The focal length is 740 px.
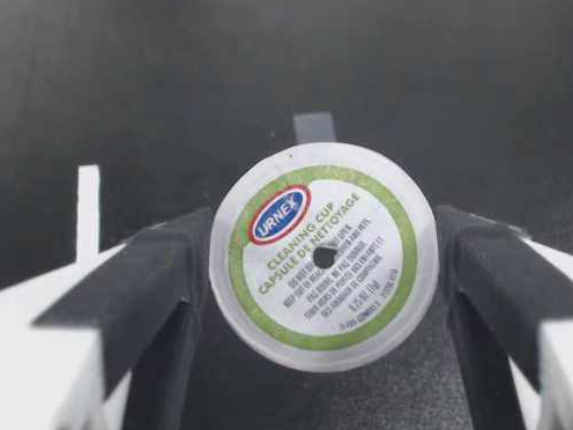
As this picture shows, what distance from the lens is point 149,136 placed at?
13.67 inches

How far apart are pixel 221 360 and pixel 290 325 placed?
0.581 feet

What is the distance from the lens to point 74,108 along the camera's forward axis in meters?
0.354

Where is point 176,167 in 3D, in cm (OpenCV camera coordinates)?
(-5.0, -2.2, 34.0)

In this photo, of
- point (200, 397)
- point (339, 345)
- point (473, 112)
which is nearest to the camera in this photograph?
point (339, 345)

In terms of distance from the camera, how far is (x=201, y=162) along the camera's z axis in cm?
34.1

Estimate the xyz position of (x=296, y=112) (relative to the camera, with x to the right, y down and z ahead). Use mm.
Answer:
(5, -49, 356)

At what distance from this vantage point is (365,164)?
0.431 feet

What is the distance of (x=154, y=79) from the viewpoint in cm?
36.3

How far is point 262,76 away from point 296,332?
254 mm

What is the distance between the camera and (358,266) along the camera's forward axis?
0.127 meters

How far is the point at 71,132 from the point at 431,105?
0.565 feet

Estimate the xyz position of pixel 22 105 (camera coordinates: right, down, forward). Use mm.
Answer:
(-124, -52, 353)

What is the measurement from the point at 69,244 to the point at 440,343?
0.162m

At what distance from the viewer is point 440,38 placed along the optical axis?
38.0cm

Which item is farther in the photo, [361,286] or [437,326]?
[437,326]

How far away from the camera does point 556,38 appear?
1.255 feet

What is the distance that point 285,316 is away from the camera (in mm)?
128

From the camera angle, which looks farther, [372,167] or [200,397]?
[200,397]

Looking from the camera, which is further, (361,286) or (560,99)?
(560,99)

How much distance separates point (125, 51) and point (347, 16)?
0.378 feet

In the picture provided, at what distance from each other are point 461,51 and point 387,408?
0.623 feet

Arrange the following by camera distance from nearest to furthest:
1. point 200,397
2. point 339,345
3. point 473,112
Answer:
point 339,345, point 200,397, point 473,112
